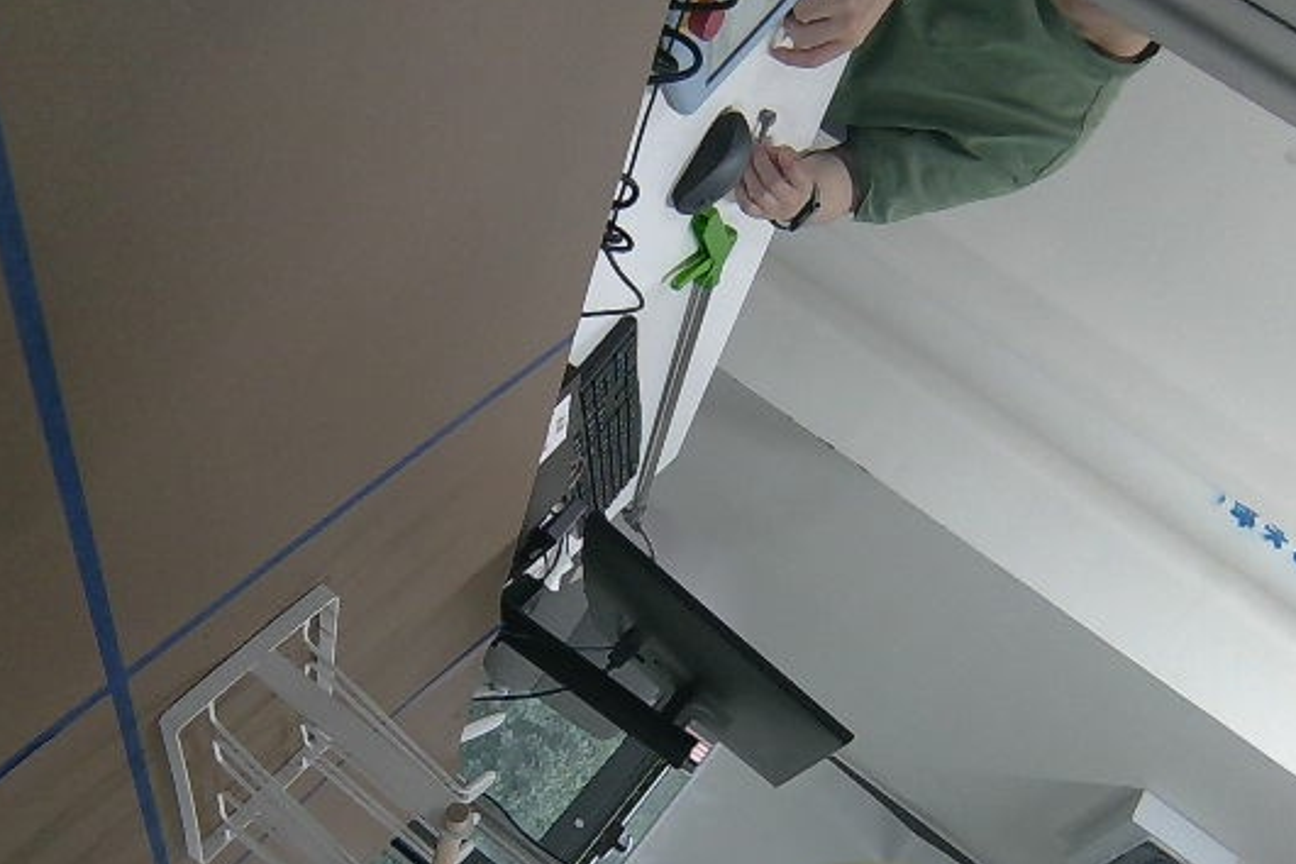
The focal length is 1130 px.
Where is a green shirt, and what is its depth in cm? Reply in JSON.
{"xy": [972, 91], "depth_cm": 136.5}
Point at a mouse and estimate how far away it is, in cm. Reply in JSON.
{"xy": [718, 164], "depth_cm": 108.5}
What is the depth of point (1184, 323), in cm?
252.9
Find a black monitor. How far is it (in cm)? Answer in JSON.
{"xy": [723, 694], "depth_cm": 117.7}
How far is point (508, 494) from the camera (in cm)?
92.2
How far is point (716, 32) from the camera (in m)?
0.881
